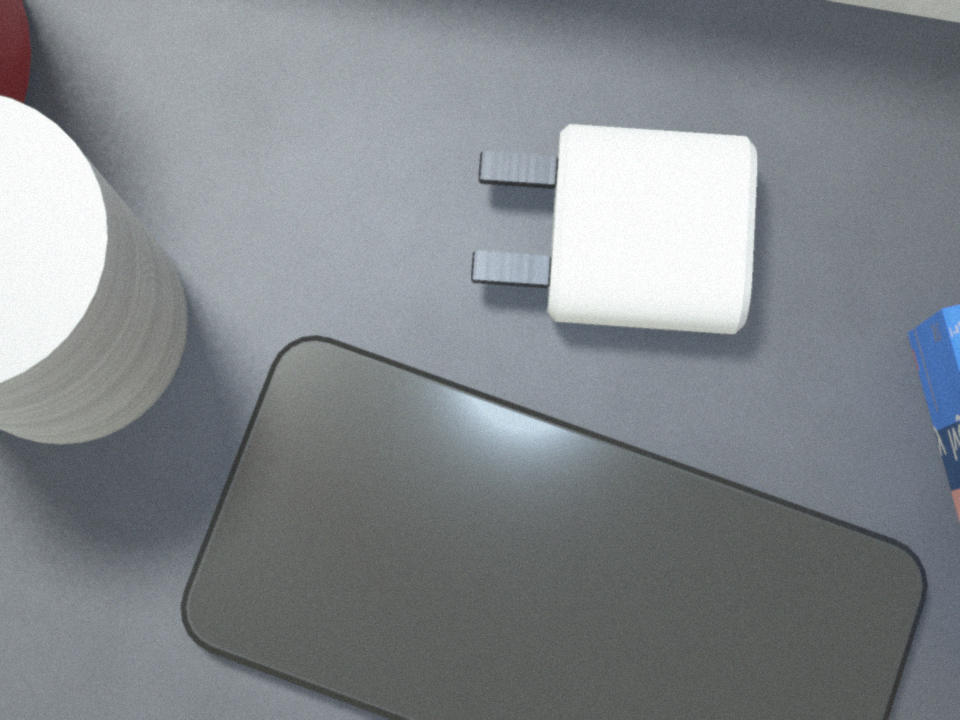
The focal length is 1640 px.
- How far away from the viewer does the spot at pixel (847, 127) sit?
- Looks like 36.6 cm.
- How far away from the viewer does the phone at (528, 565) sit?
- Looks like 34.2 cm.
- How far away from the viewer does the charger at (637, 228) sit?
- Looks like 34.1 cm.
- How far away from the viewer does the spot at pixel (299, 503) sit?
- Looks like 34.5 cm.
